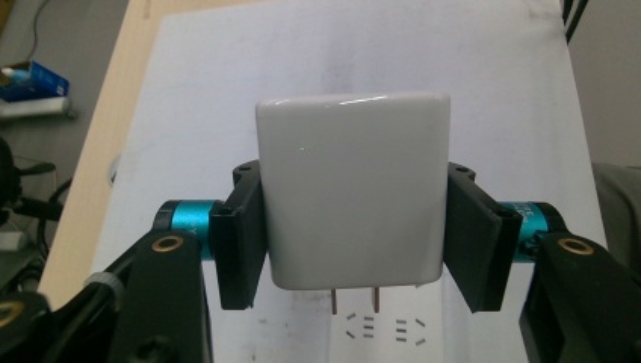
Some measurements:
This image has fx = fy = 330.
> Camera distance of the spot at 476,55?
About 34.1 centimetres.
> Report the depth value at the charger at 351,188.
About 8.5 centimetres.
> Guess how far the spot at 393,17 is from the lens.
About 37.9 centimetres.
